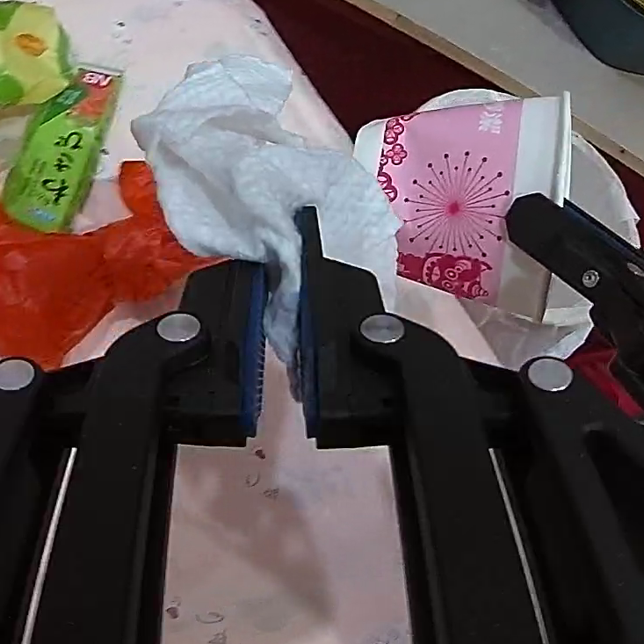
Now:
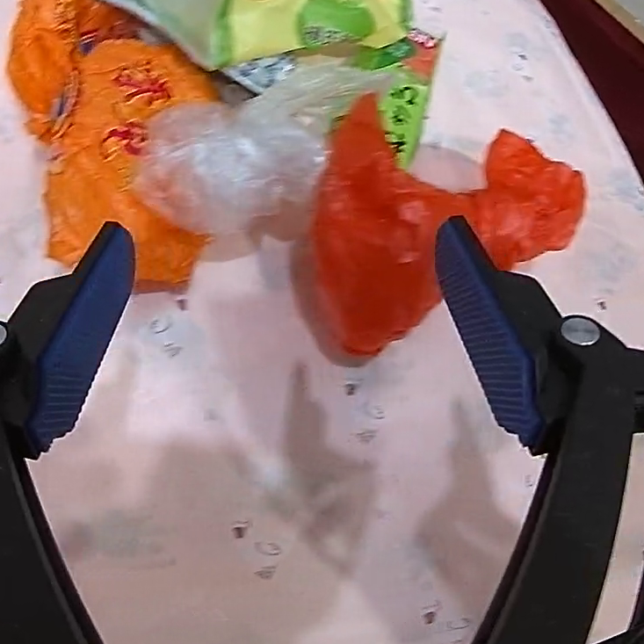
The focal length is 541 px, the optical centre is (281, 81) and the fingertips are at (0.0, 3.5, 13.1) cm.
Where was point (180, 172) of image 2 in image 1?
out of view
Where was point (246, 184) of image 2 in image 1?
out of view
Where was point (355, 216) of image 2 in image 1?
out of view
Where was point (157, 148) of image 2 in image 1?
out of view
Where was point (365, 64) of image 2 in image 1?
[37, 119]
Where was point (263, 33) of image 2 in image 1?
out of view
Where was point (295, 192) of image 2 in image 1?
out of view
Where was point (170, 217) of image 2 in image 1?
out of view
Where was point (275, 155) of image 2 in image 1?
out of view
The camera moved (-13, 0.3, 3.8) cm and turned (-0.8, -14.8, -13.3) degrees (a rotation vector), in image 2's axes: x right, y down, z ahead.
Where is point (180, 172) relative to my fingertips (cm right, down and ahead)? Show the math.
Match in image 1: out of view, so can't triangulate
Estimated depth: about 21.8 cm
Right of the camera: about -4.2 cm
Down from the camera: about 3.8 cm
Offset = (right, down, depth) - fingertips = (-4.2, 3.8, 21.8) - (0.0, 3.5, 13.1) = (-4.2, 0.3, 8.7) cm
If I closed now, would that point be between the fingertips? no
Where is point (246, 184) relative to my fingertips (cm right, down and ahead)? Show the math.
Match in image 1: out of view, so can't triangulate
Estimated depth: about 22.2 cm
Right of the camera = (x - centre x) * depth / focal length = (246 - 281) * 22.2 / 541 = -1.4 cm
Down from the camera = (y - centre y) * depth / focal length = (184 - 81) * 22.2 / 541 = 4.2 cm
Offset = (right, down, depth) - fingertips = (-1.4, 4.2, 22.2) - (0.0, 3.5, 13.1) = (-1.4, 0.7, 9.1) cm
If I closed now, would that point be between the fingertips? no
